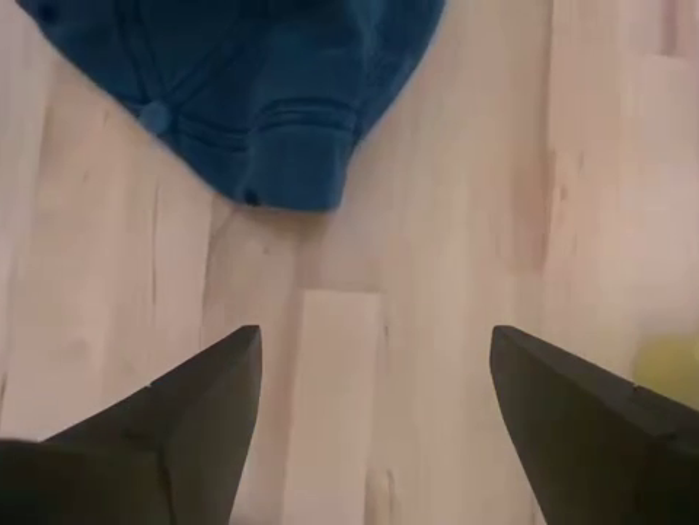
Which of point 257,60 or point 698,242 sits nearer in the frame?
point 257,60

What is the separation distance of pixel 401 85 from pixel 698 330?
0.222m

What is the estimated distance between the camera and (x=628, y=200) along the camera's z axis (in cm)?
27.9

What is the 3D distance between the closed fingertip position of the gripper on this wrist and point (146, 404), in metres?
0.057

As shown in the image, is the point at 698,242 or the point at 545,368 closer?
the point at 545,368

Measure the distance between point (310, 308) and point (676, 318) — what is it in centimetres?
21.2

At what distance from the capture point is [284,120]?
0.225 m

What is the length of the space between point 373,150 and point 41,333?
0.667ft

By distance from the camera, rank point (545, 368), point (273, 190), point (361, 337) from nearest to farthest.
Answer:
1. point (545, 368)
2. point (273, 190)
3. point (361, 337)

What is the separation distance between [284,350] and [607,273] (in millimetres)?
190

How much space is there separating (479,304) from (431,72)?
13.6 cm

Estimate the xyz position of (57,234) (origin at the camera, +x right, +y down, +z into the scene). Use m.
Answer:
(-0.156, -0.015, 0.248)

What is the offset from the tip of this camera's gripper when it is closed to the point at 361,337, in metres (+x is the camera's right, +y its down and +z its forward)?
(-0.002, 0.022, 0.149)

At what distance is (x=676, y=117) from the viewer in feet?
0.942

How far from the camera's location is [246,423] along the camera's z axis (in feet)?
0.300

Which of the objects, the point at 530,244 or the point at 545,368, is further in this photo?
the point at 530,244

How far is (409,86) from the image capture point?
0.273m

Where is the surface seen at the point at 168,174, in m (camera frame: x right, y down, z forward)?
(-0.099, -0.048, 0.256)

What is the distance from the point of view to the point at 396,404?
25.7 cm

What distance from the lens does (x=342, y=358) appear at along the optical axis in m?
0.256

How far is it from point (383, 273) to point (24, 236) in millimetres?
194

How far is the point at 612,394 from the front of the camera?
7.4 centimetres

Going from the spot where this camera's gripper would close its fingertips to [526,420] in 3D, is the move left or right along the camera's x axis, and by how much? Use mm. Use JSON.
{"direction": "right", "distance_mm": 26}

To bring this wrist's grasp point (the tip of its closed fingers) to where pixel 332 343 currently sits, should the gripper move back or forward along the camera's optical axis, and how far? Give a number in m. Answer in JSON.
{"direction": "forward", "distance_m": 0.147}

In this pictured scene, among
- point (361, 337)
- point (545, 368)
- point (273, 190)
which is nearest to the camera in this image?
point (545, 368)

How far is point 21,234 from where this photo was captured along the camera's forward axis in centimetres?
24.7

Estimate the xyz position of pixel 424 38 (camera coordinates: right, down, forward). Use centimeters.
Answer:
(4.2, -12.6, 26.8)
